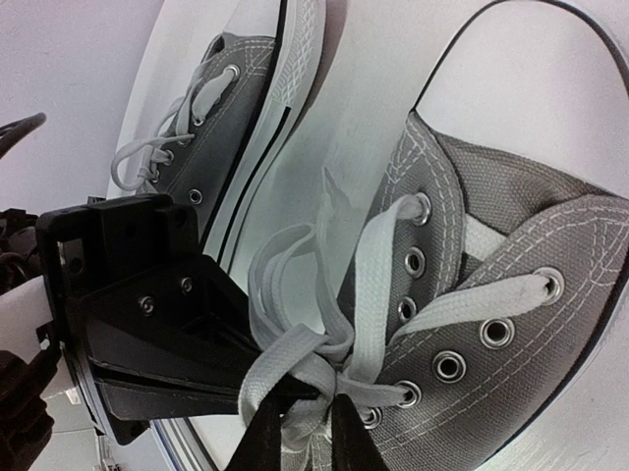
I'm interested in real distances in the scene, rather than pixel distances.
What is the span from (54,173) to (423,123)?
696mm

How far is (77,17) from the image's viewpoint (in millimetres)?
405

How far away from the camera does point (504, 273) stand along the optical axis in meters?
0.068

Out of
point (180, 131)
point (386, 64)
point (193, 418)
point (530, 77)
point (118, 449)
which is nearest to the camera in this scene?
point (530, 77)

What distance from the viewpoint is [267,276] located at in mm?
133

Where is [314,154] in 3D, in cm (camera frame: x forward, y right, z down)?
(18.0, 0.3, -4.4)

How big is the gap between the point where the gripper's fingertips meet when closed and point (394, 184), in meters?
0.071

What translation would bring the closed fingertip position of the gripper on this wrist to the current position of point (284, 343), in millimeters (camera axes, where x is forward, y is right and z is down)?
(0, -9, -20)

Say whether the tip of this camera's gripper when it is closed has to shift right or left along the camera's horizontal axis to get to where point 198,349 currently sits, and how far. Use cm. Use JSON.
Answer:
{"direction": "left", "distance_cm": 3.6}

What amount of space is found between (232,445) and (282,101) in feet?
0.834

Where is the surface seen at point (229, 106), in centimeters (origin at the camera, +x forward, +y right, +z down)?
(16.9, -4.2, -6.9)

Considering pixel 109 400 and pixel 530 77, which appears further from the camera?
pixel 109 400

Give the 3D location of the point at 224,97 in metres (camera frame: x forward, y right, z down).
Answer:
(0.168, -0.045, -0.075)

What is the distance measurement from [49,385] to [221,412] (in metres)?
0.077

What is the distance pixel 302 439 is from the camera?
0.097m

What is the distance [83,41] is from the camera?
1.427ft

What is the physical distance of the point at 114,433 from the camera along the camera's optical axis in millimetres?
106

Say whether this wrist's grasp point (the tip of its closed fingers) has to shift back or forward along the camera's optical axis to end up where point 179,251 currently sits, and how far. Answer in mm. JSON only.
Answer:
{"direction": "forward", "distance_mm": 44}

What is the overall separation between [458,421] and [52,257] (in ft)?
0.461

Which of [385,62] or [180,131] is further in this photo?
[180,131]

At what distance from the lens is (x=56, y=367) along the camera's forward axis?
10.4 cm

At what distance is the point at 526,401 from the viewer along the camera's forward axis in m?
0.071

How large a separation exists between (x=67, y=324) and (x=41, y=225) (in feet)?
0.124

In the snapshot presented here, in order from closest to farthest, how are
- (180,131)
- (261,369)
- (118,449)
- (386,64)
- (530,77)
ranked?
(530,77)
(261,369)
(386,64)
(180,131)
(118,449)

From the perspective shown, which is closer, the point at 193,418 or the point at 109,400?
the point at 109,400

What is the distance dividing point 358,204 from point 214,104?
0.308 feet

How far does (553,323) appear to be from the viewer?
0.064 m
